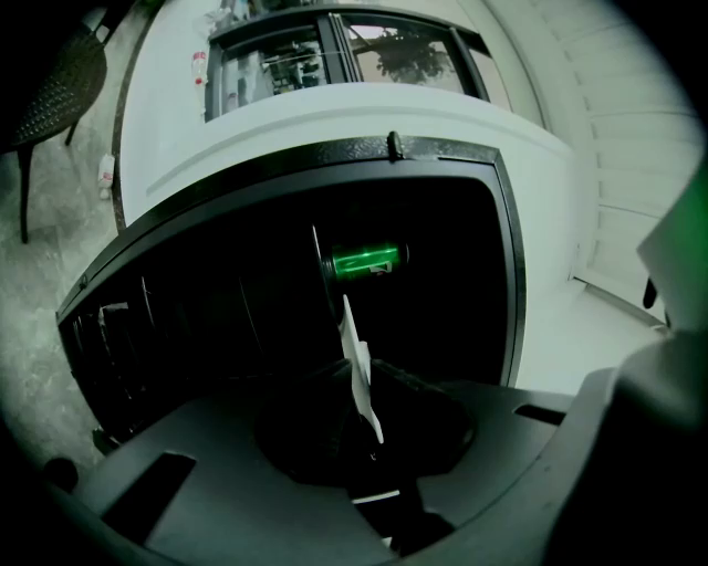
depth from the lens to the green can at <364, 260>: 22.9 centimetres
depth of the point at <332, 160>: 8.7 centimetres
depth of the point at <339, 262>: 22.5 centimetres
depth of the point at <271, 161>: 8.3 centimetres
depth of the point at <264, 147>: 33.3 centimetres
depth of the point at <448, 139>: 9.5 centimetres
